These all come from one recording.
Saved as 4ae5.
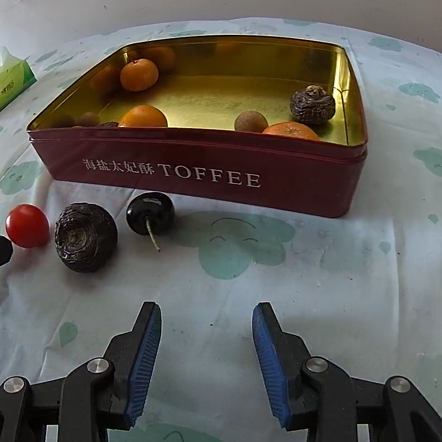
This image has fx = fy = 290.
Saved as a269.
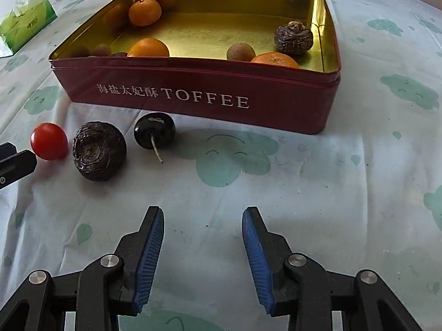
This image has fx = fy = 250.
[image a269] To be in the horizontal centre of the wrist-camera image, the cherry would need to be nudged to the right.
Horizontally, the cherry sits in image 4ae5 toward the left.
